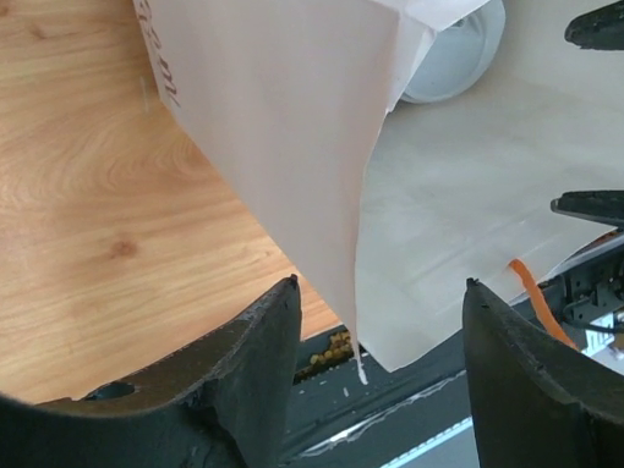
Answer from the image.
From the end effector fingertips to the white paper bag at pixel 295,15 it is 7.8 centimeters.
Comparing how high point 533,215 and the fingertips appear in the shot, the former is higher.
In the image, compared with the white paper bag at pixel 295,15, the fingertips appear lower.
